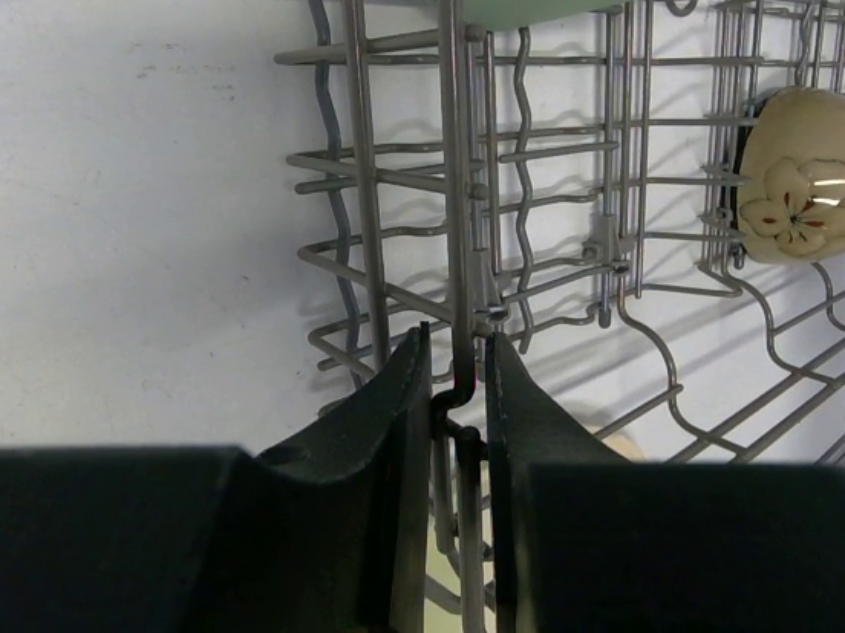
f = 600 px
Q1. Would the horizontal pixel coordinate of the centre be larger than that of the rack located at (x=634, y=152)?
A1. no

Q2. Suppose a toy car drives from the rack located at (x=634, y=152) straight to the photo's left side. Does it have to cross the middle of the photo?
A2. yes

